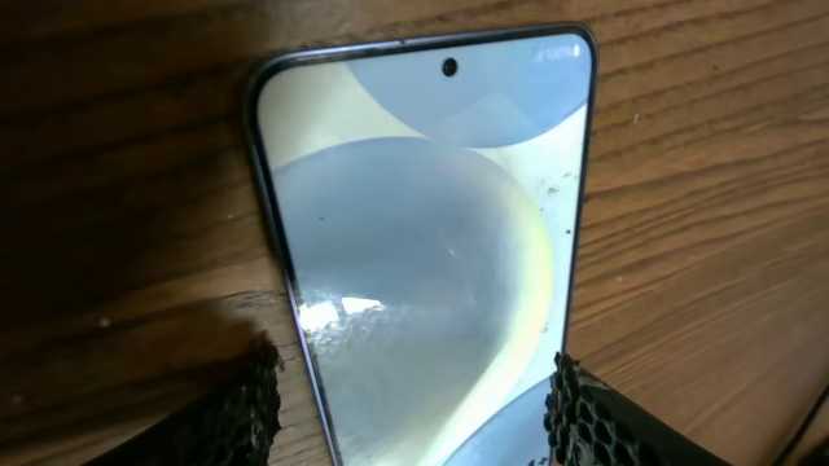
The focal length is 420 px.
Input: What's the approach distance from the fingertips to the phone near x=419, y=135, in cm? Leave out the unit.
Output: 1.3
